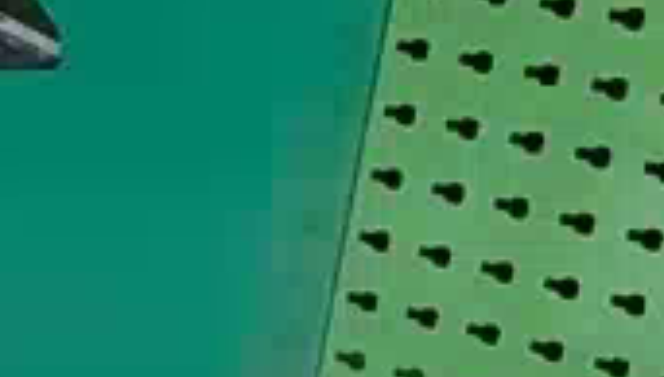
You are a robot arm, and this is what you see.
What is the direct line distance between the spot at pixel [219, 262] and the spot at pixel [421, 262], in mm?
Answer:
221 millimetres
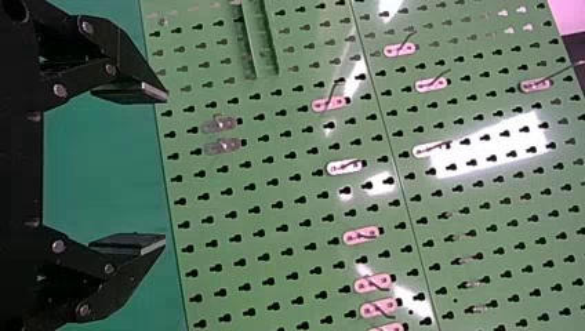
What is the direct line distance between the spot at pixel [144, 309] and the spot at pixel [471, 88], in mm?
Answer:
912 millimetres
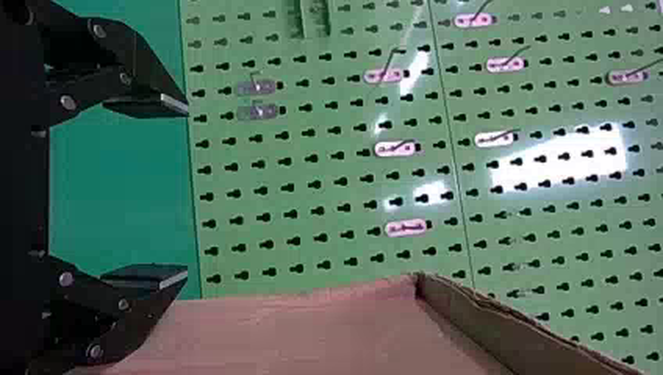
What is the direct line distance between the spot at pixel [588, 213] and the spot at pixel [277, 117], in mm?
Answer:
670 millimetres
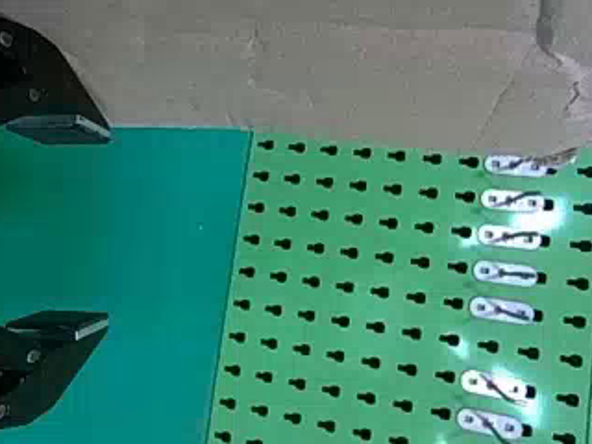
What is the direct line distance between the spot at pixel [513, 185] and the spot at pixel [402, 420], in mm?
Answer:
390 millimetres
